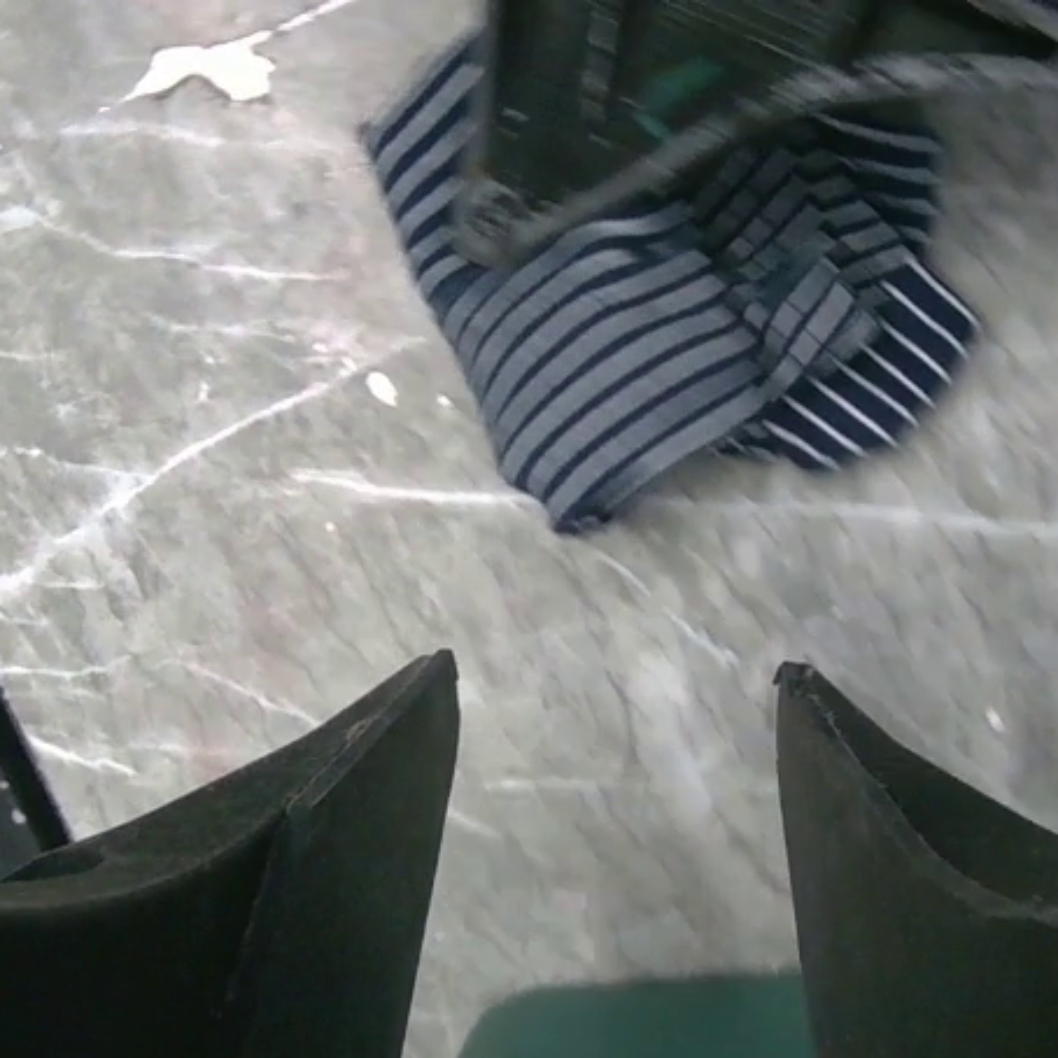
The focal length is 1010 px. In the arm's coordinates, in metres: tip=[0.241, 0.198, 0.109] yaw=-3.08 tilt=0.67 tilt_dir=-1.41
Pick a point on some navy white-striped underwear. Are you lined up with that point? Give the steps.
Navy white-striped underwear: pixel (730, 320)
Where the gripper would land if lowered vertically: (664, 546)
Gap right in the image ≈ 0.015 m
Gap up in the image ≈ 0.054 m
Image right, in the arm's axes = (cos(yaw), sin(yaw)) = (cos(-3.08), sin(-3.08)) = (-0.998, -0.062)
Image up, in the arm's axes = (-sin(yaw), cos(yaw)) = (0.062, -0.998)
Move = gap right * image right + gap up * image up = 0.015 * (-0.998, -0.062) + 0.054 * (0.062, -0.998) = (-0.012, -0.055) m
New position = tip + move = (0.241, 0.198) + (-0.012, -0.055) = (0.229, 0.143) m
Distance to move = sqrt((-0.012)^2 + (-0.055)^2) = 0.056 m
Lined up (within 0.02 m)? 0.056 >= 0.02, so no
